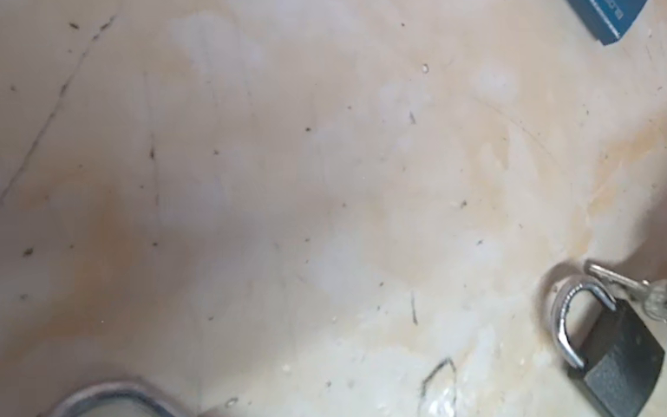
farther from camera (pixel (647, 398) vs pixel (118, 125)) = Pixel (647, 398)
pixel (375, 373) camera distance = 17.1 cm
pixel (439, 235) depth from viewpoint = 17.7 cm
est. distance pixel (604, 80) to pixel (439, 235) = 8.8 cm
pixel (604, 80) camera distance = 19.9 cm
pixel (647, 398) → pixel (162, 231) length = 15.8 cm
